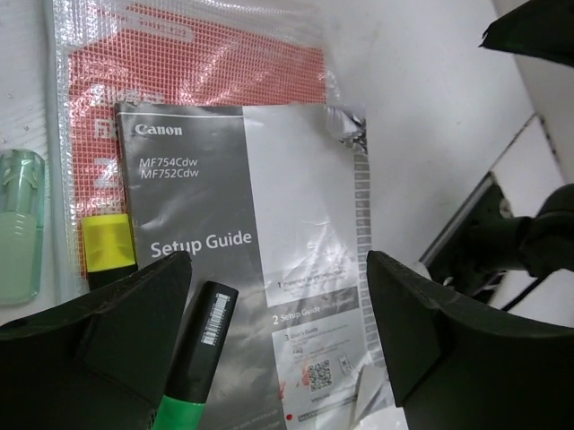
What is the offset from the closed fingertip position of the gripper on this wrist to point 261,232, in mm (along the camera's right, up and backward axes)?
(-15, 7, -113)

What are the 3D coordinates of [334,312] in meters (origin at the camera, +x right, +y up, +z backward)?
(0.037, -0.075, -0.285)

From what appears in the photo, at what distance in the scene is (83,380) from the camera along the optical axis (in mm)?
73

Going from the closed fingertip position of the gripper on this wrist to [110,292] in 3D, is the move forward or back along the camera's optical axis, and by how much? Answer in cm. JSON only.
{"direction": "back", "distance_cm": 5.2}

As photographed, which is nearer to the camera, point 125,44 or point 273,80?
point 125,44

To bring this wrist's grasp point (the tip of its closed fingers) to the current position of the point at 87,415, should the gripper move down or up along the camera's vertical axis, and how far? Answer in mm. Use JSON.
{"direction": "down", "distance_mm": 27}

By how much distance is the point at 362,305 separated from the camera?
0.977ft

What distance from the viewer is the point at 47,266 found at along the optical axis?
0.661 feet

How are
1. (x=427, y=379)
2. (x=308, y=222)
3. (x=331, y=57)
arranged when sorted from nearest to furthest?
(x=427, y=379) → (x=308, y=222) → (x=331, y=57)

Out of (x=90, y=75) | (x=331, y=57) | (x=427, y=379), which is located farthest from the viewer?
(x=331, y=57)

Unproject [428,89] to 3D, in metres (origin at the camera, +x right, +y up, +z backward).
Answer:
(0.167, 0.158, -0.420)

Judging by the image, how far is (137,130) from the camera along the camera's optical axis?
0.224 meters

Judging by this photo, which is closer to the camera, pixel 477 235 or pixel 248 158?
pixel 248 158

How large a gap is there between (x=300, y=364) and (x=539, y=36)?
0.249 meters

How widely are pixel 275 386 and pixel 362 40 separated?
1.115ft

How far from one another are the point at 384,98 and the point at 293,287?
0.760 ft

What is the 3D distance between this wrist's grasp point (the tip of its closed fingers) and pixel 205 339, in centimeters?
10.3

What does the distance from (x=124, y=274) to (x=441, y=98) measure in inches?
16.08

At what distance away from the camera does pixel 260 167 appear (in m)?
0.264

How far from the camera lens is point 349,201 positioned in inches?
11.44

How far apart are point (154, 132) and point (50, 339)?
0.189m

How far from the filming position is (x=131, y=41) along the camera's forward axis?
0.236 meters

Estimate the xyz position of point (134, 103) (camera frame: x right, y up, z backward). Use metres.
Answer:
(-0.101, 0.076, -0.227)

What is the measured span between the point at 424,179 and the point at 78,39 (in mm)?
346

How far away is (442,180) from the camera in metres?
0.419

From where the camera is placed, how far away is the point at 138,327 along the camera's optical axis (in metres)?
0.099

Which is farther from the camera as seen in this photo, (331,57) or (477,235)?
(477,235)
